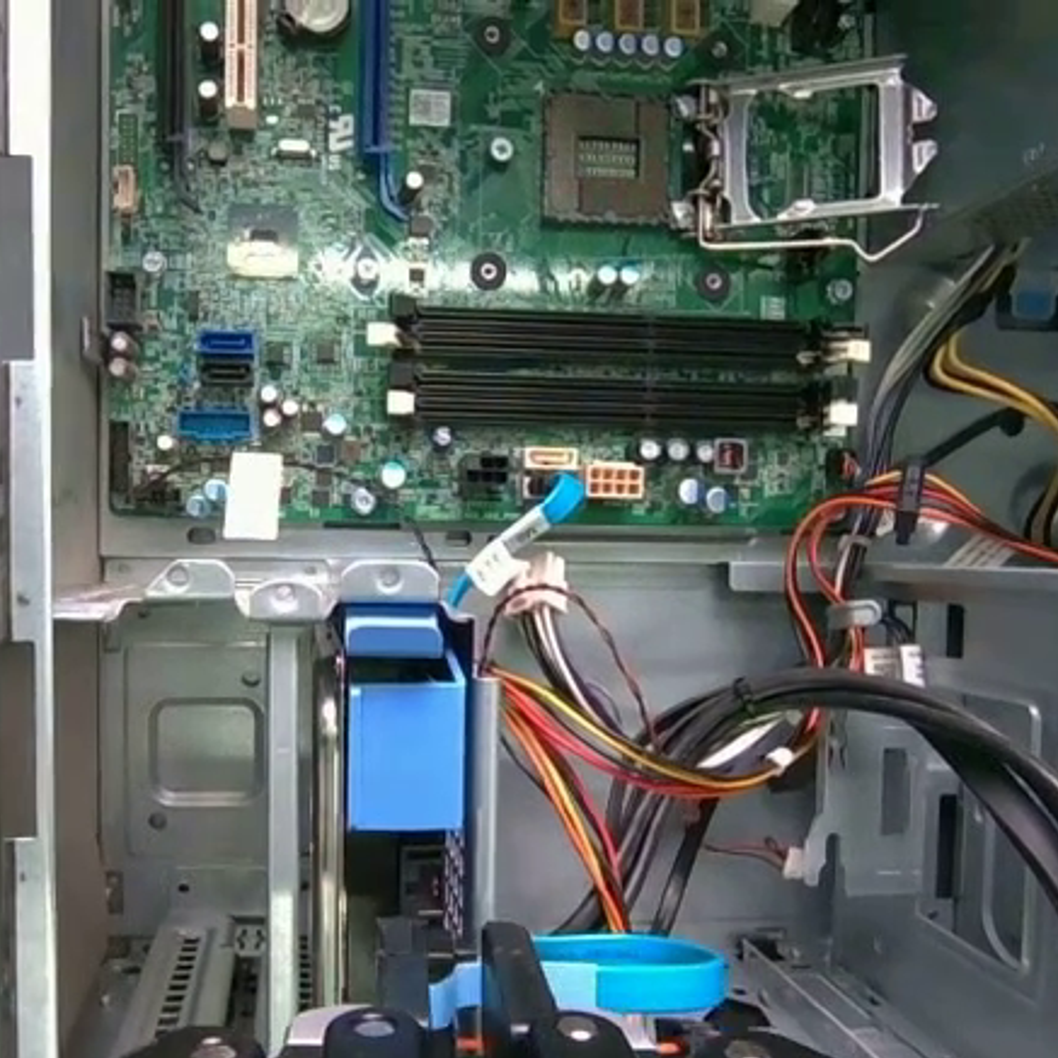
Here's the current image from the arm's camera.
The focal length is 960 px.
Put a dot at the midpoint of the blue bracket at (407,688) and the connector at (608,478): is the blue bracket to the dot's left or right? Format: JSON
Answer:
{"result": "left"}
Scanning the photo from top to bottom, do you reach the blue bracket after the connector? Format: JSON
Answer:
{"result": "yes"}
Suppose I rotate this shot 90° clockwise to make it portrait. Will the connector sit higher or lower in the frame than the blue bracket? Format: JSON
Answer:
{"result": "lower"}
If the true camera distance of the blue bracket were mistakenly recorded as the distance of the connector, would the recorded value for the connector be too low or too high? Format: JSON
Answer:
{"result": "too low"}
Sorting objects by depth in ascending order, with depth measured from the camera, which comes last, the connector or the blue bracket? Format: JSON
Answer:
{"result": "the connector"}
